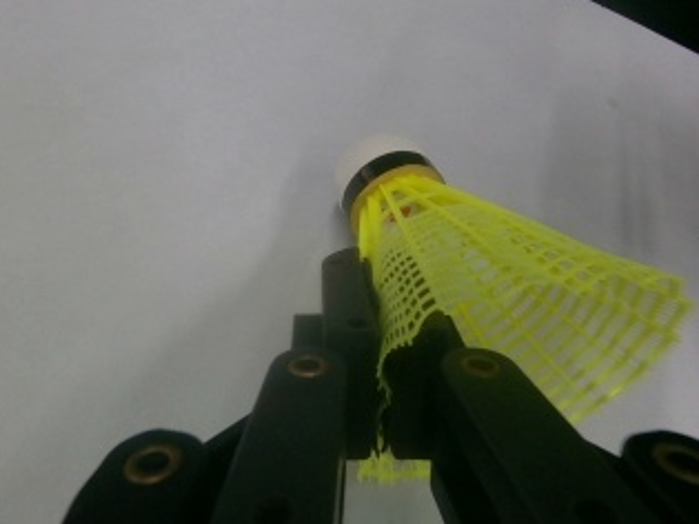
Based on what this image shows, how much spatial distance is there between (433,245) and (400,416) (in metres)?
0.031

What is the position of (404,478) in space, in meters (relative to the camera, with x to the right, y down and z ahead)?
(0.010, 0.040, 0.090)

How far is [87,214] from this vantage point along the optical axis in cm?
11.7

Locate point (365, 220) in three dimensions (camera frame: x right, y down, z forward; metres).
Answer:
(0.003, -0.009, 0.100)

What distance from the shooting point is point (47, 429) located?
0.091 m

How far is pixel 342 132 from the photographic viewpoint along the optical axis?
160mm

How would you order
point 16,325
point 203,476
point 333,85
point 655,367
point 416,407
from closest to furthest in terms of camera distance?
point 203,476 → point 416,407 → point 16,325 → point 655,367 → point 333,85

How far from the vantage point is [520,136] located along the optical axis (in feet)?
0.618

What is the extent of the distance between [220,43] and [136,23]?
0.029 metres

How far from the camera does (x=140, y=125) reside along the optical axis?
137 mm

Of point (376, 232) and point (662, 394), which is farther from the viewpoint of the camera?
point (662, 394)

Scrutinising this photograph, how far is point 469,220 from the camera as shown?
0.304 ft

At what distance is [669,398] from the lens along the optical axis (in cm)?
14.4

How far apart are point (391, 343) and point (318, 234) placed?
6.2 centimetres

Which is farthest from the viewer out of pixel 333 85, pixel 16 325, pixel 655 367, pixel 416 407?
pixel 333 85

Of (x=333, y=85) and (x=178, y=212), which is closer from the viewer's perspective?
(x=178, y=212)

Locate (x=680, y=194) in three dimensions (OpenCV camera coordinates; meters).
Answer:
(0.132, -0.027, 0.200)

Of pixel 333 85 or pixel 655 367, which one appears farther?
pixel 333 85

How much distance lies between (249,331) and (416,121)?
4.02 inches

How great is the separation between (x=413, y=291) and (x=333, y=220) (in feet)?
0.199

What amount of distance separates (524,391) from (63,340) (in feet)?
0.304

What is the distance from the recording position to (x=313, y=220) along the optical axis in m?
0.138

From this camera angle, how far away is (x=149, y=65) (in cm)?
15.0
